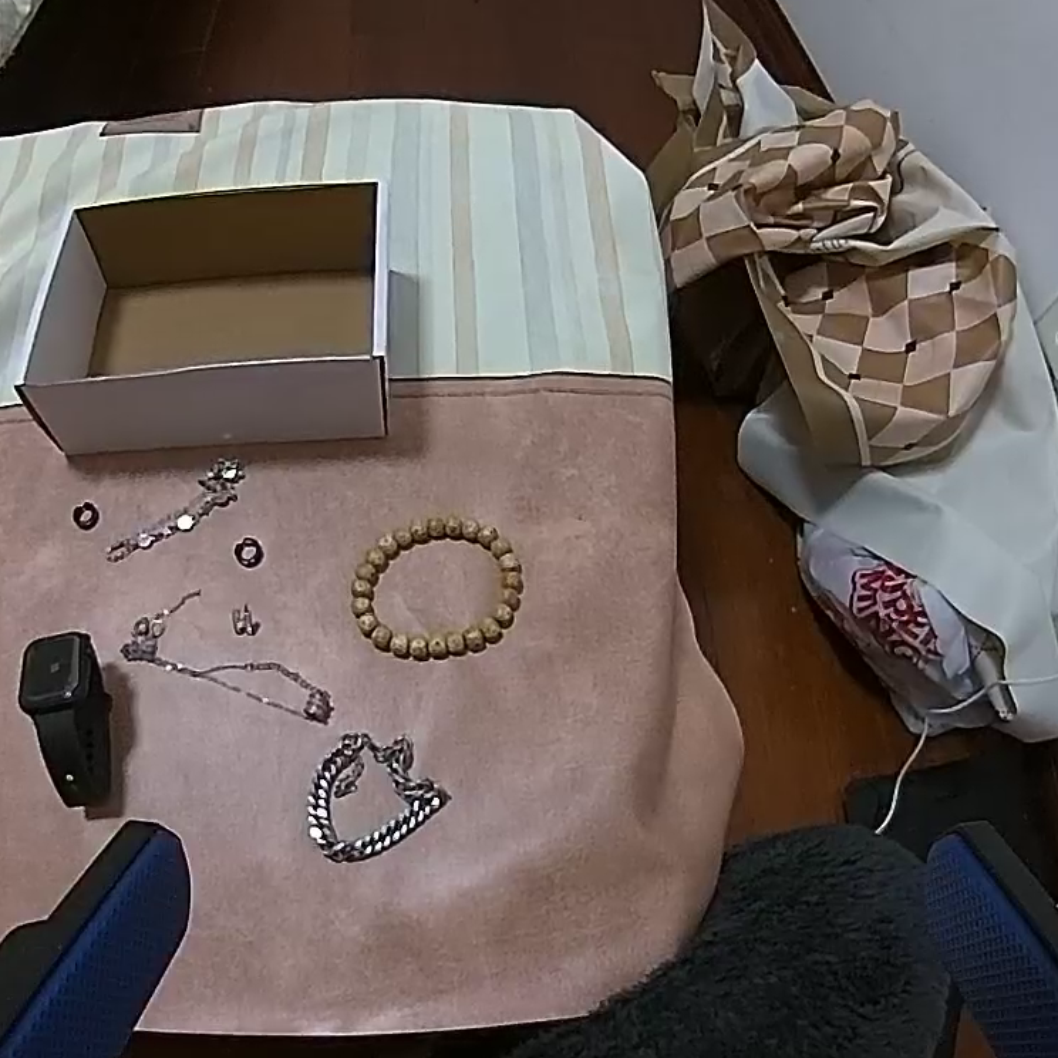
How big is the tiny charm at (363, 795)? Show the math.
Actual size ≈ 4.9 cm
Edges: (332, 752), (398, 842)
Apparent size = sqrt((398 - 332)^2 + (842 - 752)^2) = 112 px
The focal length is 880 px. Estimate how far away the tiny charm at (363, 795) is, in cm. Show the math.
Distance = focal length * actual size / apparent size = 880 * 4.9 / 112 = 38.5 cm
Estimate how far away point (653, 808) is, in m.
0.390
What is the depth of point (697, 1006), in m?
0.329
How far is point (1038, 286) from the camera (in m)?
0.813
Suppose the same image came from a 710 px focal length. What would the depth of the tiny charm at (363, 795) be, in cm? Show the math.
Distance = focal length * actual size / apparent size = 710 * 4.9 / 112 = 31.1 cm
